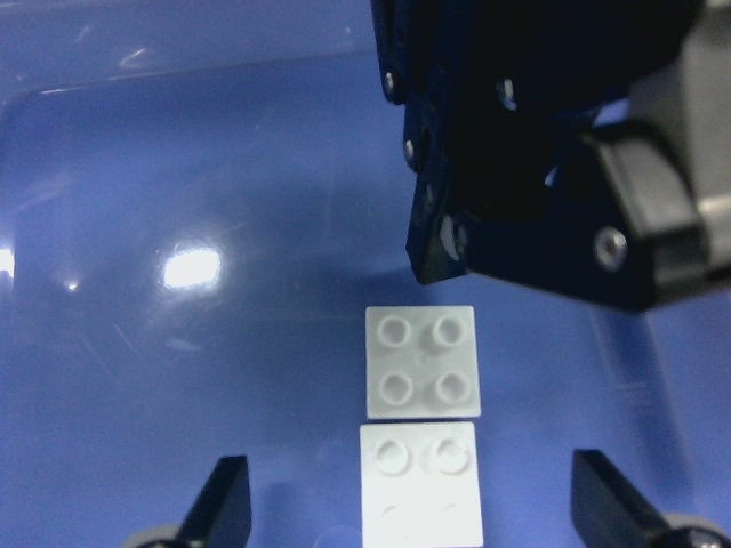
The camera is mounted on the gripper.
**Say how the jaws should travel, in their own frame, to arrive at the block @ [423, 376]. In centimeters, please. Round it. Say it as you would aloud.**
zero centimetres right, three centimetres up and zero centimetres back

